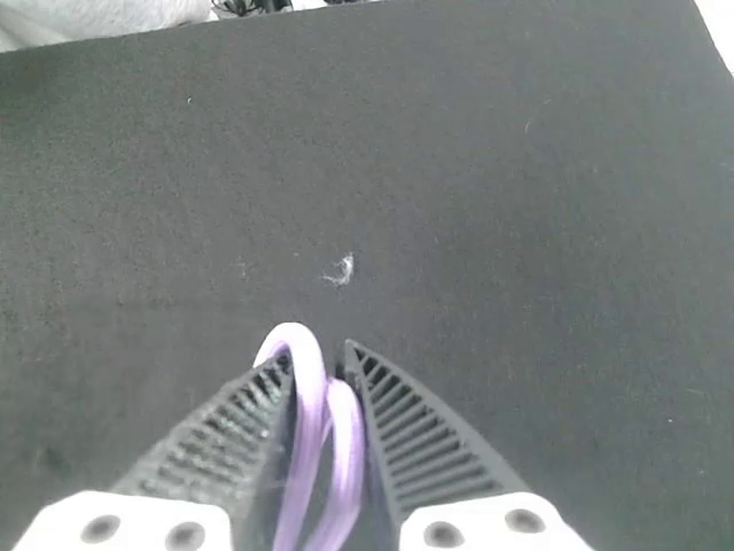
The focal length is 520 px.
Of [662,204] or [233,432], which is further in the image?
[662,204]

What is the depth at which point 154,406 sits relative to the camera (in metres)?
0.263

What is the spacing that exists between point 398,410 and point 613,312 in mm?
216

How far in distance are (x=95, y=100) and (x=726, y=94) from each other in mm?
372

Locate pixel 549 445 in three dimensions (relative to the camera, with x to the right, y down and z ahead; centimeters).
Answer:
(9.7, 8.9, 26.6)

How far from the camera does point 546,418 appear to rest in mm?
268

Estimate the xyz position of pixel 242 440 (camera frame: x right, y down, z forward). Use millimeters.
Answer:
(-22, 31, 97)

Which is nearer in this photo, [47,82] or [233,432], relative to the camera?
[233,432]

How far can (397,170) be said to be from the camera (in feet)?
0.966

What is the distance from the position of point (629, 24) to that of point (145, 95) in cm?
29.4

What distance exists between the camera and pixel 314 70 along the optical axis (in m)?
0.306

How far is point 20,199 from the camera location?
28.4cm

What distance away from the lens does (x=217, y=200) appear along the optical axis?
0.942 feet

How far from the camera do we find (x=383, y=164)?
29.5 centimetres

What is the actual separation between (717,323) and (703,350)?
0.058 feet

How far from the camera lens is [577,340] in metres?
0.278

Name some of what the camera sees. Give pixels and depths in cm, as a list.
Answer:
- small white fleck (346, 270): 28.1 cm
- pouch (307, 431): 11.7 cm
